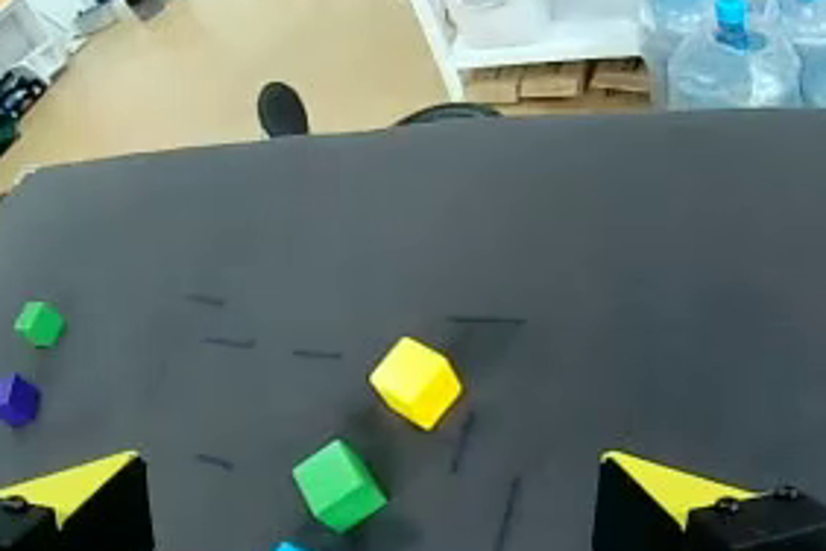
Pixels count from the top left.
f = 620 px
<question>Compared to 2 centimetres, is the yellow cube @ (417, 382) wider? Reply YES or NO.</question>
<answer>YES.</answer>
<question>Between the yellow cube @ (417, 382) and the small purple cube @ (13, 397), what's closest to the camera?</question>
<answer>The yellow cube.</answer>
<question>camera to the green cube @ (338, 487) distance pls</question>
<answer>Around 27.4 centimetres.</answer>
